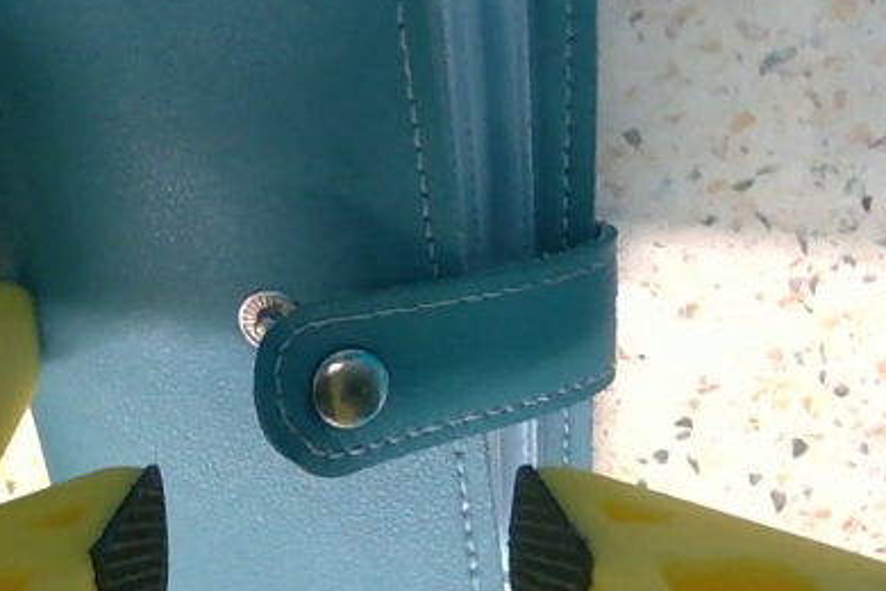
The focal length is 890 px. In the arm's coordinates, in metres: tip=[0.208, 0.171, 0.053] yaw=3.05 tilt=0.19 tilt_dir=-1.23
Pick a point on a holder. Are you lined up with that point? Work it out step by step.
Holder: pixel (210, 173)
Spot straight below the gripper: (346, 450)
Error right in the image ≈ -0.018 m
Error up in the image ≈ 0.029 m
Image right, in the arm's axes = (cos(yaw), sin(yaw)) = (cos(3.05), sin(3.05)) = (-0.996, 0.091)
Image up, in the arm's axes = (-sin(yaw), cos(yaw)) = (-0.091, -0.996)
Move = error right × image right + error up × image up = -0.018 × (-0.996, 0.091) + 0.029 × (-0.091, -0.996) = (0.015, -0.031) m
Target = tip + move = (0.208, 0.171) + (0.015, -0.031) = (0.223, 0.140) m
Length of the move = √(0.015² + (-0.031)²) = 0.034 m
Lined up (within 0.02 m)? 0.034 ≥ 0.02, so no
